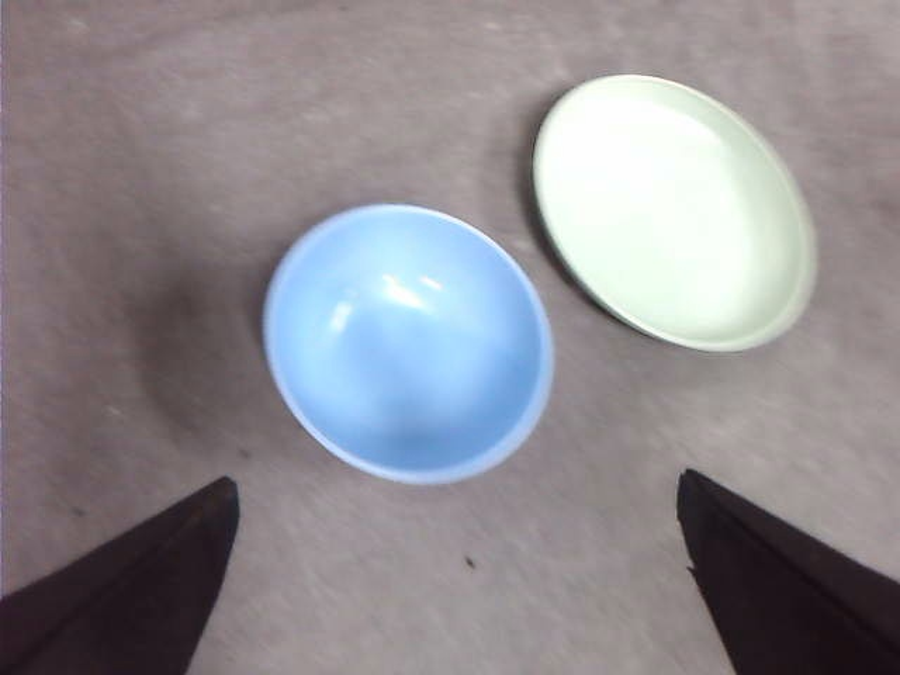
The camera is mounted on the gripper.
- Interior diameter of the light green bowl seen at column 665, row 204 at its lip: 18.9 cm
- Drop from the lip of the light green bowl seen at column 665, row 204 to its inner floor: 2.1 cm
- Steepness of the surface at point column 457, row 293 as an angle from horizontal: 43 degrees
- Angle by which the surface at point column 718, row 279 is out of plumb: 87 degrees
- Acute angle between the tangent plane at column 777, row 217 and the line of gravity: 63 degrees
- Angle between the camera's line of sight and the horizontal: 64 degrees
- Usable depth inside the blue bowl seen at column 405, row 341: 4.6 cm
